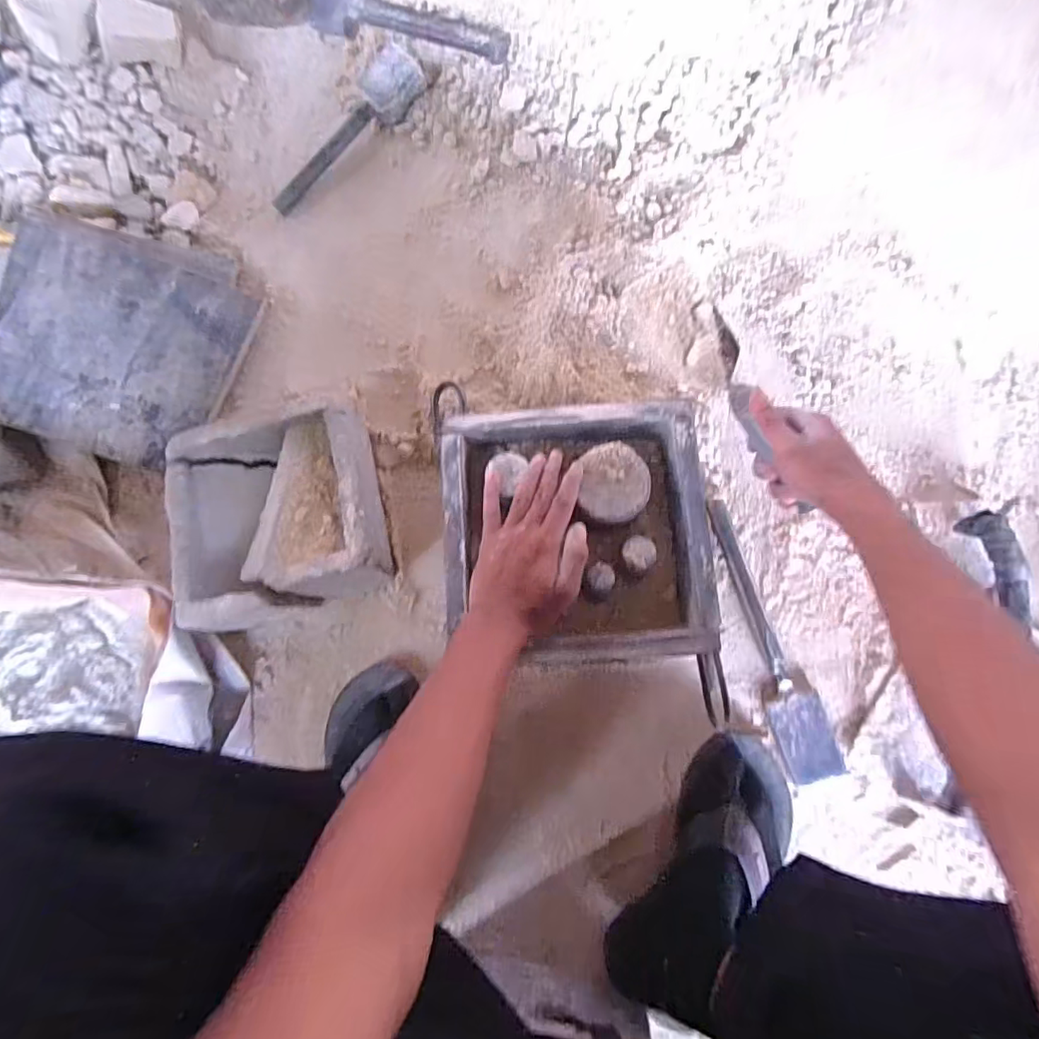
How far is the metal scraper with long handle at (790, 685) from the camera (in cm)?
60.1
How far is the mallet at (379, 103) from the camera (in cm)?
74.4
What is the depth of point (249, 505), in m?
0.56
